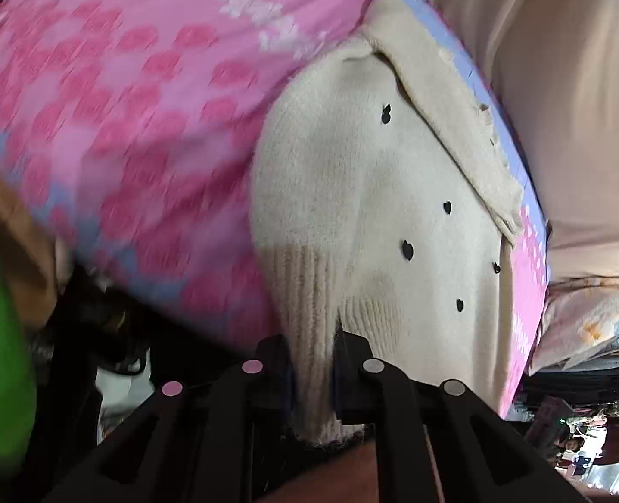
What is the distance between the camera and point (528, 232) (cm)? 57.7 cm
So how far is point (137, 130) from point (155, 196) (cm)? 5.2 cm
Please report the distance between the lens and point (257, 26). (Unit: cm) 18.6 cm
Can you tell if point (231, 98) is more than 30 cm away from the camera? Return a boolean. false
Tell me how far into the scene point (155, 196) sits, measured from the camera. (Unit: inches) 5.8 in
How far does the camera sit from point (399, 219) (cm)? 20.0 cm
